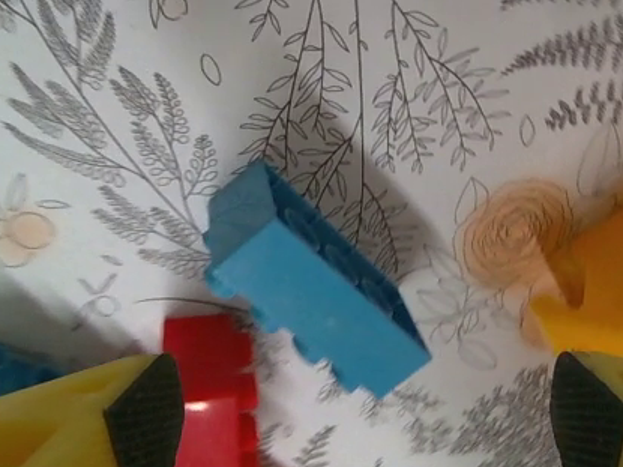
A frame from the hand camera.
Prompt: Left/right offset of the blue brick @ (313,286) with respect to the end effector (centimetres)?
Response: 1.2 cm to the left.

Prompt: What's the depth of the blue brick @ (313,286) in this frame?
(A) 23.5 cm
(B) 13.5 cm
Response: B

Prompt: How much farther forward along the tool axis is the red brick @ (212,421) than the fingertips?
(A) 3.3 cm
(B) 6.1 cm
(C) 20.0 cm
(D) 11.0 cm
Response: A

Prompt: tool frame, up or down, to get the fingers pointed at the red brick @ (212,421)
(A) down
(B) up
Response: A

